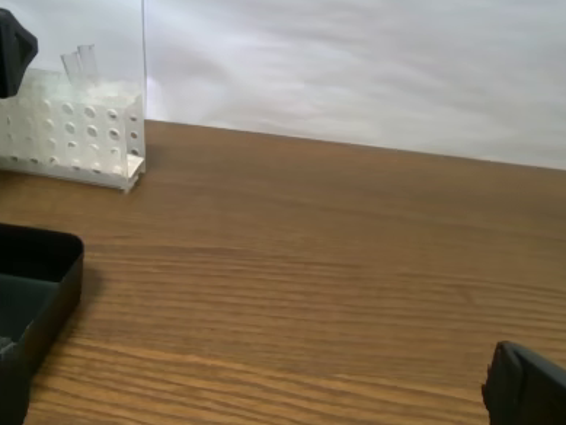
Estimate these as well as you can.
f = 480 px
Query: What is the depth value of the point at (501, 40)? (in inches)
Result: 22.6
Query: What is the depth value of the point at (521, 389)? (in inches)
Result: 3.4
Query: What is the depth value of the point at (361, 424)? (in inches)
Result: 11.5
